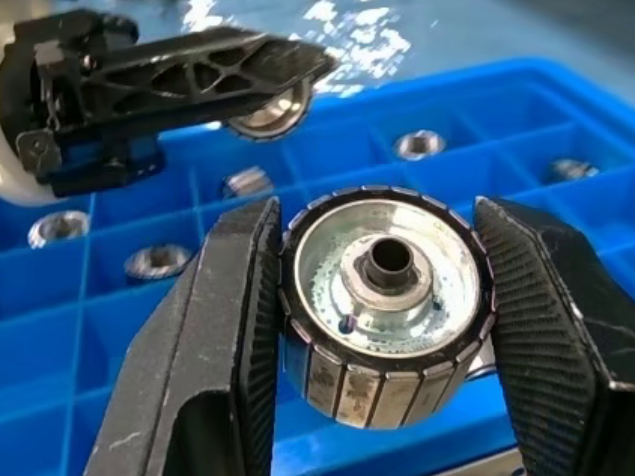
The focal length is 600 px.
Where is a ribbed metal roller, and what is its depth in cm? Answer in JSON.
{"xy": [387, 277], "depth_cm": 8.2}
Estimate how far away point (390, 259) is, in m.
0.088
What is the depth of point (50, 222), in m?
0.309
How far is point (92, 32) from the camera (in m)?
0.188
